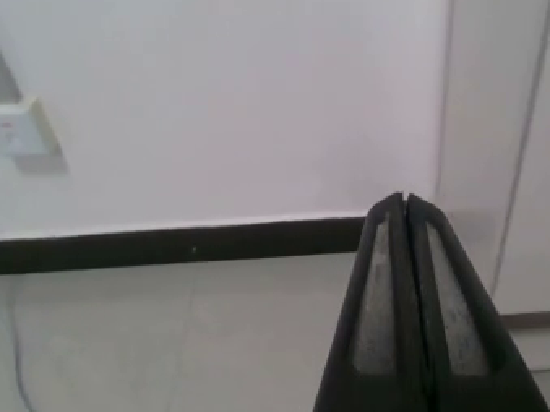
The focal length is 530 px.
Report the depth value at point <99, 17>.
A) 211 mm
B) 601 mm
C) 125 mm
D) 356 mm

B

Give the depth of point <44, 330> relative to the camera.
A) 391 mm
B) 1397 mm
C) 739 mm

C

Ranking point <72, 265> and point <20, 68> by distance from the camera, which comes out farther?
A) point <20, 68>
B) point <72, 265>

B

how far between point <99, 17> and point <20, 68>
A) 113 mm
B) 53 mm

A

